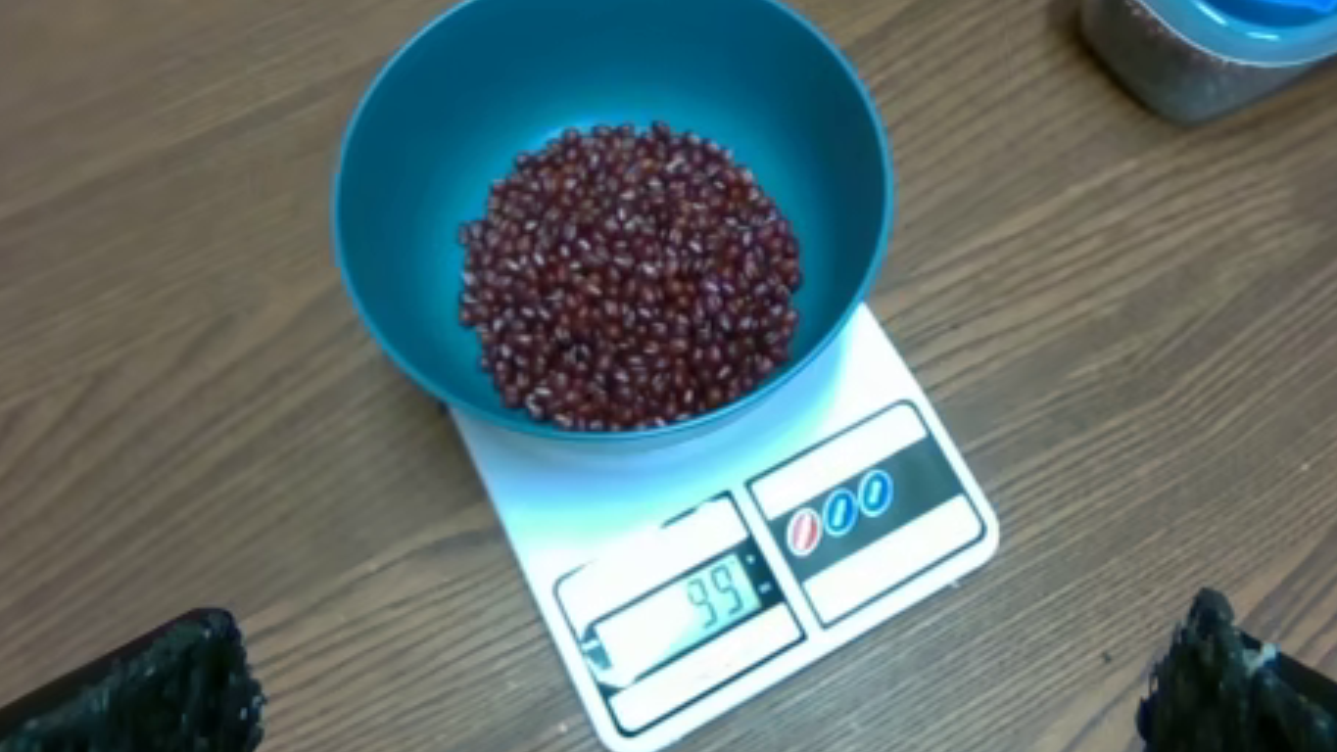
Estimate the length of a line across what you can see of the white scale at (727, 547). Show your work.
Real size ≈ 15.3 cm
Edges: (533, 594), (929, 406)
Size in the image = √((929 − 533)² + (594 − 406)²) = 438 px
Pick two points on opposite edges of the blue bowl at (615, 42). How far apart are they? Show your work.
Real size ≈ 16.8 cm
Edges: (333, 215), (890, 184)
Size in the image = √((890 − 333)² + (215 − 184)²) = 558 px
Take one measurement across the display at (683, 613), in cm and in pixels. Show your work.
Real size ≈ 5.3 cm
Edges: (605, 656), (747, 579)
Size in the image = √((747 − 605)² + (656 − 579)²) = 162 px
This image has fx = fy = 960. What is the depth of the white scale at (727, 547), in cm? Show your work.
Distance = focal length × real size / size in the image = 960 × 15.3 / 438 = 33.5 cm
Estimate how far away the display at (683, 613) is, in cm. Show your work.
Distance = focal length × real size / size in the image = 960 × 5.3 / 162 = 31.4 cm
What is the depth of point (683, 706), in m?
0.310
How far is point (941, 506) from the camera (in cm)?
33.5
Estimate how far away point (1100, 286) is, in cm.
39.1
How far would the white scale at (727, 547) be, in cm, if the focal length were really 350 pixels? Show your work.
Distance = focal length × real size / size in the image = 350 × 15.3 / 438 = 12.2 cm
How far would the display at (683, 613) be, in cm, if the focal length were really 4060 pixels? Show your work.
Distance = focal length × real size / size in the image = 4060 × 5.3 / 162 = 132.8 cm
